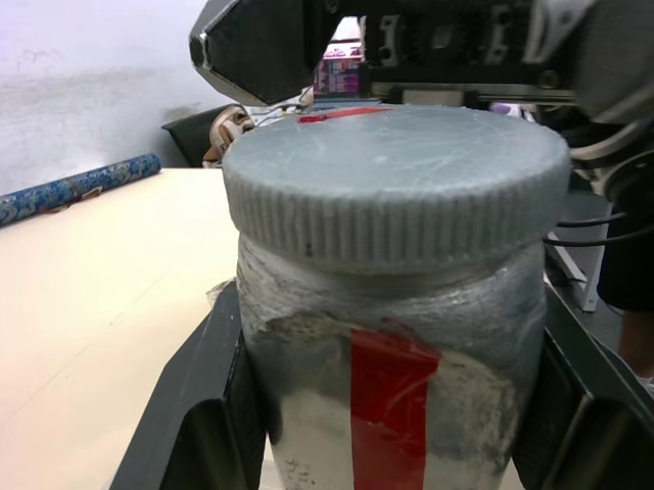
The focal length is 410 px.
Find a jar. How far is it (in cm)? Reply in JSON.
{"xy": [391, 222], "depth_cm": 4.9}
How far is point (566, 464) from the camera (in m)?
0.06
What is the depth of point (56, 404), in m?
0.29
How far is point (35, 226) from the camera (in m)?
0.62
